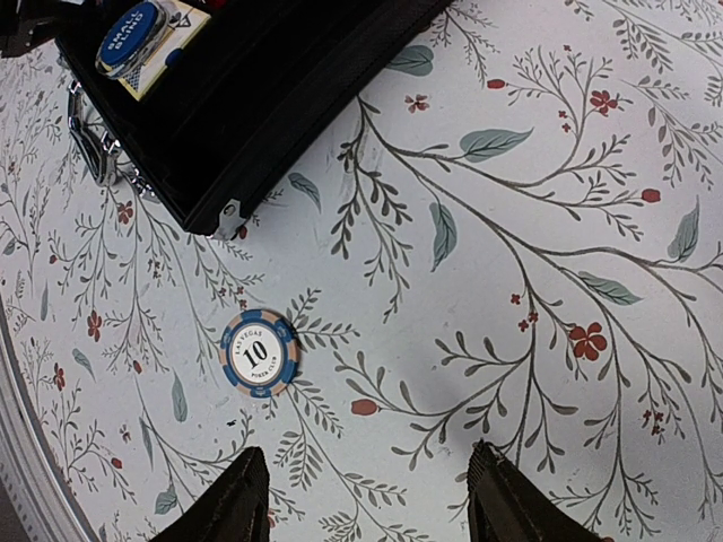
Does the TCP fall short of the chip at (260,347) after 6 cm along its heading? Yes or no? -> Yes.
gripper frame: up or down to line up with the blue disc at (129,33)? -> up
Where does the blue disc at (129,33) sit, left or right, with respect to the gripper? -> left
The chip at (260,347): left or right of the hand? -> left
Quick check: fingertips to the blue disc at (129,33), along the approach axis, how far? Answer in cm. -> 15.9
